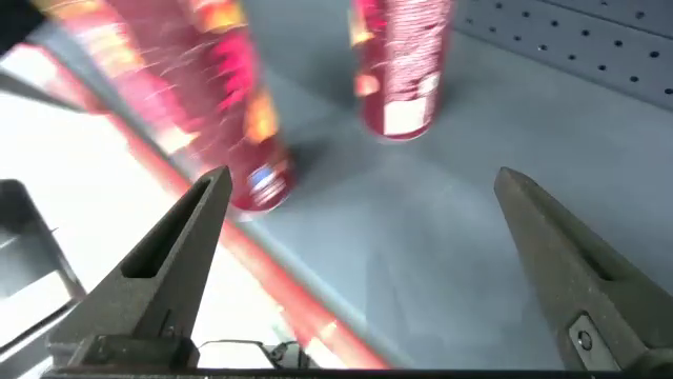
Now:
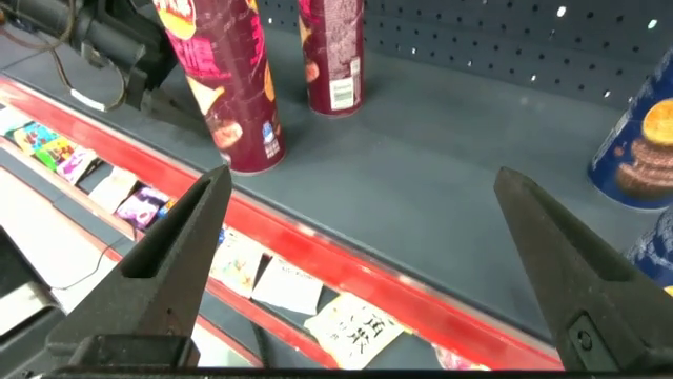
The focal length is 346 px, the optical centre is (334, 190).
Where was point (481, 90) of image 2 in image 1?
[606, 121]
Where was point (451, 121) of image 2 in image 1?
[555, 174]
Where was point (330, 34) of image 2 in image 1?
[398, 44]
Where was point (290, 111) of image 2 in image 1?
[332, 124]
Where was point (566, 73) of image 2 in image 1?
out of view
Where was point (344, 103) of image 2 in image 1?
[406, 127]
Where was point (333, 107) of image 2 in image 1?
[389, 132]
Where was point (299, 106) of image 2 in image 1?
[344, 118]
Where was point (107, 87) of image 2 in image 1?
hidden
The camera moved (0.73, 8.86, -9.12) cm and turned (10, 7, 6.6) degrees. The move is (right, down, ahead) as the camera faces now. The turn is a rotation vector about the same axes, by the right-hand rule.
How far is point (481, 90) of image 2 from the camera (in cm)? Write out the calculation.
Match in image 1: (606, 121)
Lens distortion: small
Corrected for the turn = (606, 121) rotated by (-10, -7, -6.6) degrees = (533, 160)
Parallax in y = 160 − 90 = 70 px
Pixels from centre = 160 − 190 = -30 px
Depth = (focal length × move down − pixels from centre × move ahead) ÷ parallax = (346 × 8.86 − (-30) × (-9.12)) ÷ 70 = (3065.56 − 273.6) ÷ 70 = 2791.96 ÷ 70 = 39.9 cm
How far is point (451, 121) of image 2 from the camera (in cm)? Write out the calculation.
Match in image 1: (555, 174)
Lens distortion: small
Corrected for the turn = (555, 174) rotated by (-10, -7, -6.6) degrees = (500, 212)
Parallax in y = 212 − 121 = 91 px
Pixels from centre = 212 − 190 = 22 px
Depth = (focal length × move down − pixels from centre × move ahead) ÷ parallax = (346 × 8.86 − 22 × (-9.12)) ÷ 91 = (3065.56 − (-200.64)) ÷ 91 = 3266.2 ÷ 91 = 35.9 cm
